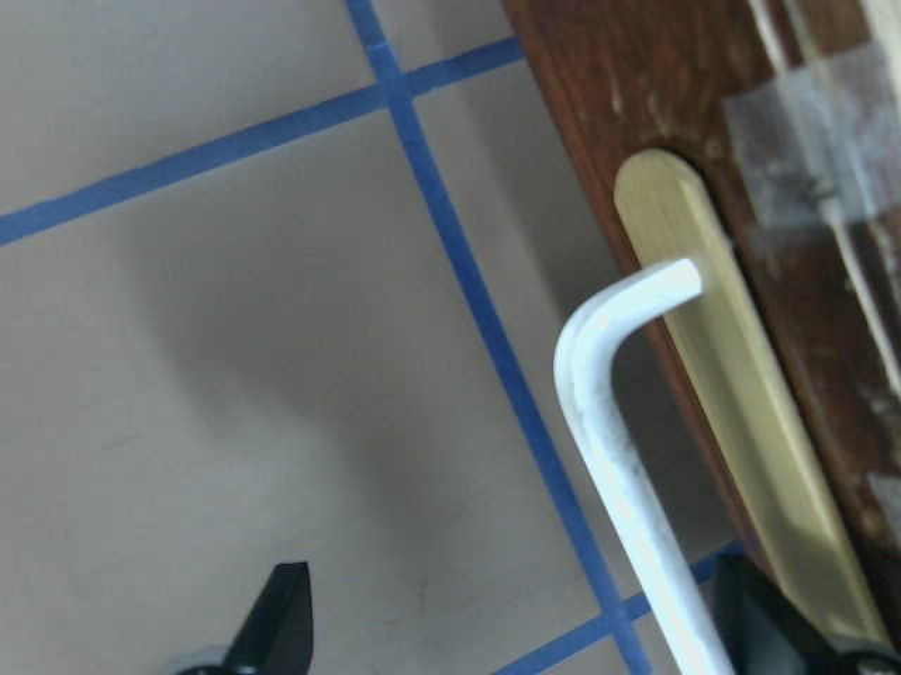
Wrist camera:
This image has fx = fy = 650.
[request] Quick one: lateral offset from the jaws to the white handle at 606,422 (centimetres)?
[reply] 1.8 cm right, roughly.
